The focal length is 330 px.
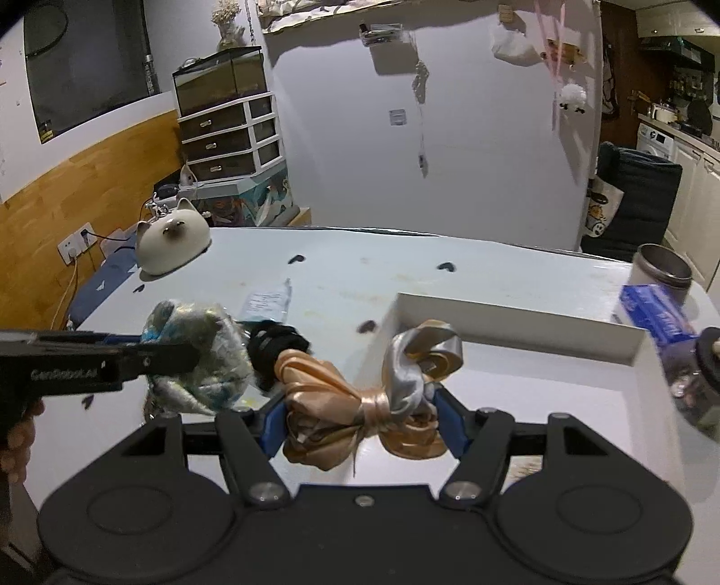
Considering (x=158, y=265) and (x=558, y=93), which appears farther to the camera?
(x=558, y=93)

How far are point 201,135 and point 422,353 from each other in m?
1.27

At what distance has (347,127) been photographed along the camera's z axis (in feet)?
3.57

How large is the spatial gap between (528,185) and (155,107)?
1597 millimetres

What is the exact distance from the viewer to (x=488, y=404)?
32.1cm

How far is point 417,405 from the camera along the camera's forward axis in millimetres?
127

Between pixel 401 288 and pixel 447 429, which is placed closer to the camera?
pixel 447 429

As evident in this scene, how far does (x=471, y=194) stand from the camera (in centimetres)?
110.2

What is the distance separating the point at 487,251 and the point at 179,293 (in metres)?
0.56

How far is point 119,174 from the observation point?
100.3 centimetres

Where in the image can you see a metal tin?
[666, 270]

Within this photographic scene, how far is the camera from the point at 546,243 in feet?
3.65

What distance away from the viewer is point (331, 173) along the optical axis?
1.23 m

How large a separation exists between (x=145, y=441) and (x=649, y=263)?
0.63 metres

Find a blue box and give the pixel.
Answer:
(652, 315)

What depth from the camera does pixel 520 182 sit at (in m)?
1.01

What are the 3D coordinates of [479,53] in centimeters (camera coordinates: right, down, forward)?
(34.7, -80.7, 76.5)

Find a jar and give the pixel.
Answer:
(697, 383)

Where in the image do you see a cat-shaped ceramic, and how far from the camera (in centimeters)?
(171, 243), 59.6 centimeters

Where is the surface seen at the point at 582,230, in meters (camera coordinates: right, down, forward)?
(0.818, -0.315, 1.057)

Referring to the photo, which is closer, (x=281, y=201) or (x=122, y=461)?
(x=122, y=461)
